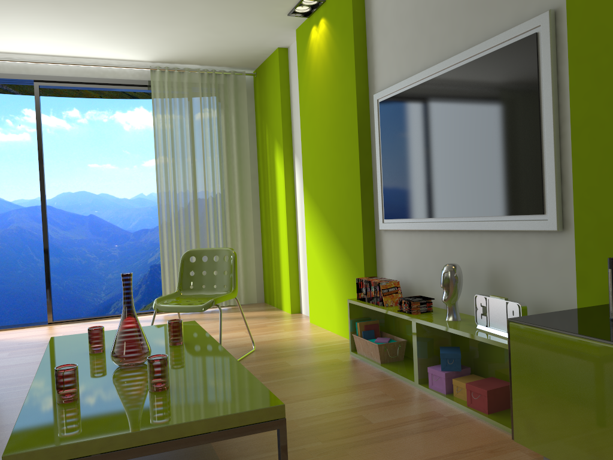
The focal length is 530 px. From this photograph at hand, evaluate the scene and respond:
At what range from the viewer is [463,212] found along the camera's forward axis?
2.84 m

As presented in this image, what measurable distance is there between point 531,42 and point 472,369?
1.65m

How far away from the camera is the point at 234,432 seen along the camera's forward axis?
5.45ft

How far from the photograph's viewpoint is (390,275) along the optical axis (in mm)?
3647

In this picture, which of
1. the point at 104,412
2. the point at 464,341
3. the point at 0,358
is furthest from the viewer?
the point at 0,358

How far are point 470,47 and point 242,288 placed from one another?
3.82m

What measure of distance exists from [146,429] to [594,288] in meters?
1.68

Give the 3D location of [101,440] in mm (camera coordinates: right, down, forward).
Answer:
(-586, 602, 1518)

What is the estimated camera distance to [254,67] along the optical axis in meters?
5.89

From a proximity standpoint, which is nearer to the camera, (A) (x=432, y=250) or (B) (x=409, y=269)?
(A) (x=432, y=250)

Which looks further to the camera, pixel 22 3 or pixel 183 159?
pixel 183 159

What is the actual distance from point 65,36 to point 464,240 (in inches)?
152

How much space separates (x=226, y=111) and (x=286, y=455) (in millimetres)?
4632

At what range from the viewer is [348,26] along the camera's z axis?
3.80 m

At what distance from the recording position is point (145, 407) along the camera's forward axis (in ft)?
5.75

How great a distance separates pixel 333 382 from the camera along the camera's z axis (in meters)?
3.04

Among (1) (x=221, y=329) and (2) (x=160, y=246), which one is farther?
(2) (x=160, y=246)

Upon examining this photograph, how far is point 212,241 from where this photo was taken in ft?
18.9

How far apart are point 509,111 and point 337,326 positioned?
2.31 m

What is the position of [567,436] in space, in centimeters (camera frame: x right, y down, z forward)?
(76, 60, 155)

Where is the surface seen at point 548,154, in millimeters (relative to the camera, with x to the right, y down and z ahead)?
(1043, -326, 2287)

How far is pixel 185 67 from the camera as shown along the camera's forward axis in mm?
5741

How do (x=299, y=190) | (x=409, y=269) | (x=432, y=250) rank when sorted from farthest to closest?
(x=299, y=190)
(x=409, y=269)
(x=432, y=250)
